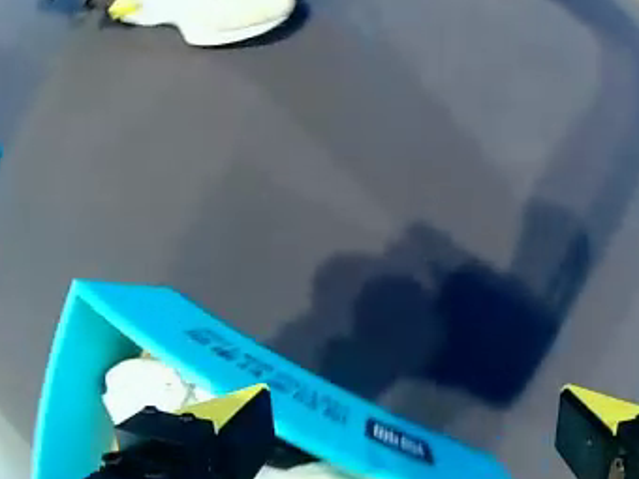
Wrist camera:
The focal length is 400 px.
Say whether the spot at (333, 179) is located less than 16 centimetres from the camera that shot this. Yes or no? No
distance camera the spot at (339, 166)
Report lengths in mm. 381 millimetres
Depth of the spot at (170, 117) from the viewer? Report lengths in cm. 41.9 centimetres
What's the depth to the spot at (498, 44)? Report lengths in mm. 379 millimetres
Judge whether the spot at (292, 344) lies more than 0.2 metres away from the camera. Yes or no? Yes
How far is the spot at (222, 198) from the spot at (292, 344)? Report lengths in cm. 15.8 centimetres
